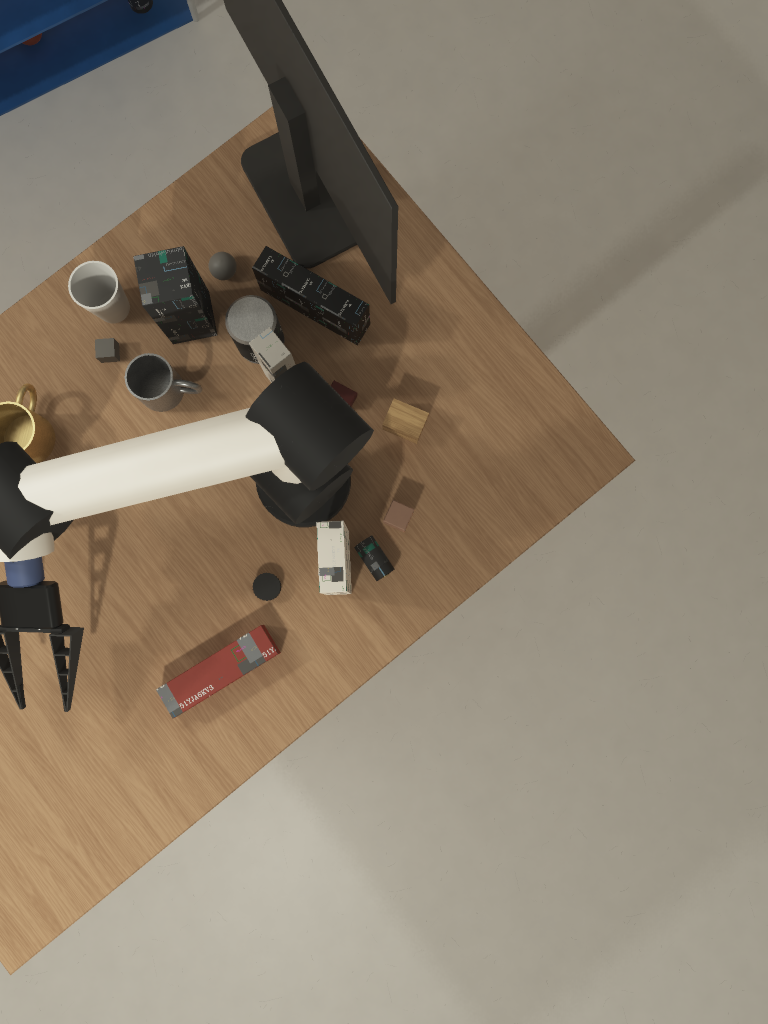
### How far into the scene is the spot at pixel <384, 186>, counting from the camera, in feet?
3.3 feet.

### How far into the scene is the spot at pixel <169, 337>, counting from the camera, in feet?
4.6 feet.

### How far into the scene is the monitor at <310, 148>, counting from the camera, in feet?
4.2 feet.

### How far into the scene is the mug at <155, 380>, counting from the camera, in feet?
4.7 feet.

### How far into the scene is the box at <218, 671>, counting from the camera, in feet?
4.5 feet.

